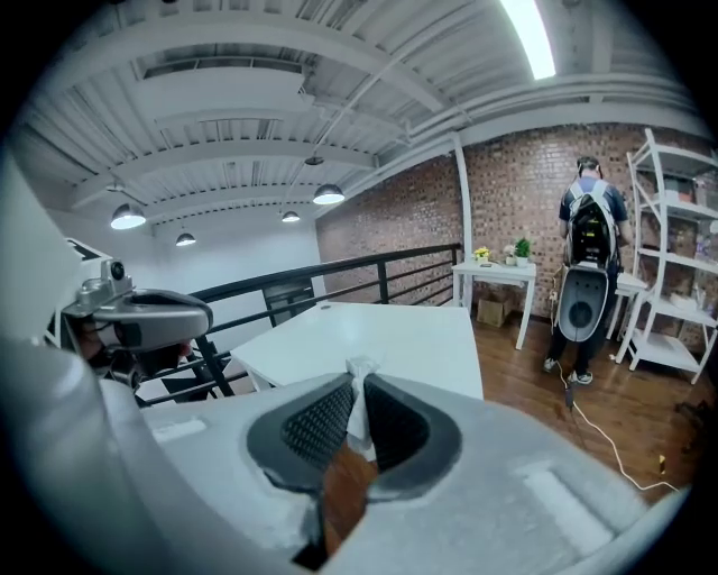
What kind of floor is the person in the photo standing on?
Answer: A brown wood-look floor
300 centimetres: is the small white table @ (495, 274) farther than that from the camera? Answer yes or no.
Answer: No
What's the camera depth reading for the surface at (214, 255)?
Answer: About 404 centimetres
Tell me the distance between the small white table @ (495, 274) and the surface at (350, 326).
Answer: About 143 centimetres
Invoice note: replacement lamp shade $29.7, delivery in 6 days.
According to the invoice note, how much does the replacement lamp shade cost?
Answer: $29.7
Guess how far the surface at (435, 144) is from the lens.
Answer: About 192 centimetres
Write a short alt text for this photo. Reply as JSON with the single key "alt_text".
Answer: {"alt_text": "Fisheye view past a gripper of a loft-like room with a brick wall, white furniture, and a person facing away."}
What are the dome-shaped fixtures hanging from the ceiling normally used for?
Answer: Lighting the room
